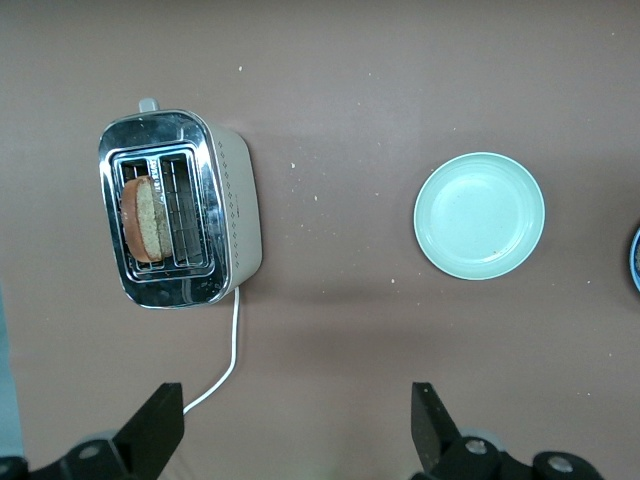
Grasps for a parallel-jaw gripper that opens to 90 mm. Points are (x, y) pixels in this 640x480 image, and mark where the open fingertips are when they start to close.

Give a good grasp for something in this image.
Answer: [[456, 281], [470, 232]]

